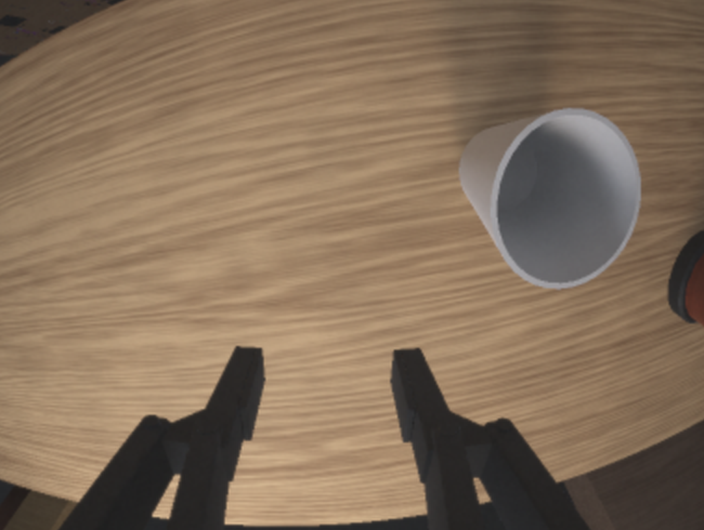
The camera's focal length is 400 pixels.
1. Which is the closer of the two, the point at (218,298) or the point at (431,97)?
point at (431,97)
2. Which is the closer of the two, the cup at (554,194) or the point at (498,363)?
cup at (554,194)
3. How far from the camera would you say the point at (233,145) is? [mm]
247
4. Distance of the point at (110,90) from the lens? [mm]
229
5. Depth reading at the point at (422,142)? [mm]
248
